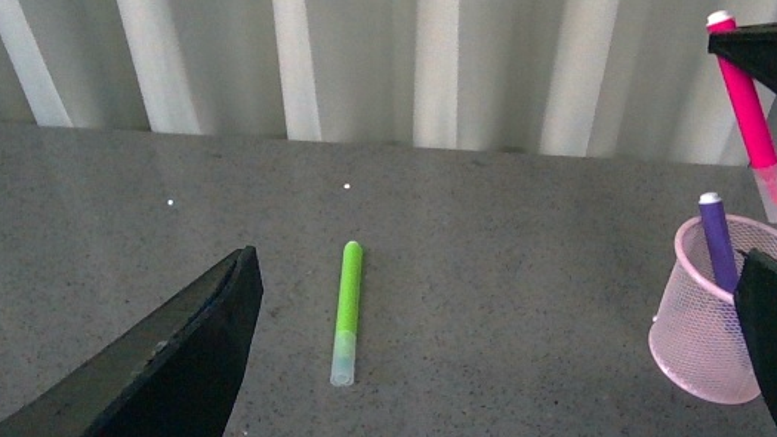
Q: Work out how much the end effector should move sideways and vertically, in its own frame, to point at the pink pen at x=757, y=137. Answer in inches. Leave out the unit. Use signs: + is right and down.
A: [6.6, 3.4]
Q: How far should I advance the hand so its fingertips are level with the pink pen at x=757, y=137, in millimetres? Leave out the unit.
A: 206
